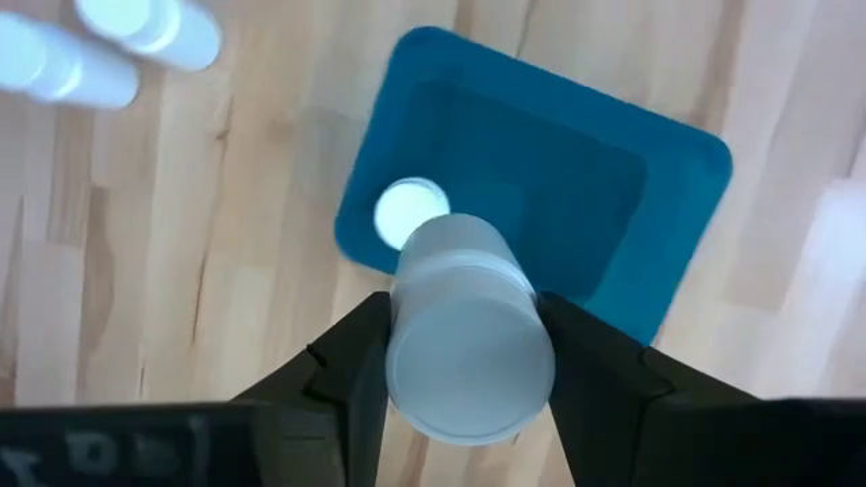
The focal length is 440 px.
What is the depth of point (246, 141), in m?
0.29
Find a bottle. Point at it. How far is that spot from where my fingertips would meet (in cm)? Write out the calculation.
Where the fingertips would meet: pixel (471, 315), depth ≈ 10.9 cm
Bottle: pixel (58, 68), depth ≈ 22.6 cm
Forward = object depth − fingertip depth = 22.6 − 10.9 = 11.7 cm
Right of the fingertips ≈ -20.3 cm
Down from the fingertips ≈ -10.8 cm
Straight-line distance = √(forward² + right² + down²) = √(11.7² + (-20.3)² + (-10.8)²) = 25.8 cm
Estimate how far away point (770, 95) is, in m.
0.28
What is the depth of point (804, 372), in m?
0.32
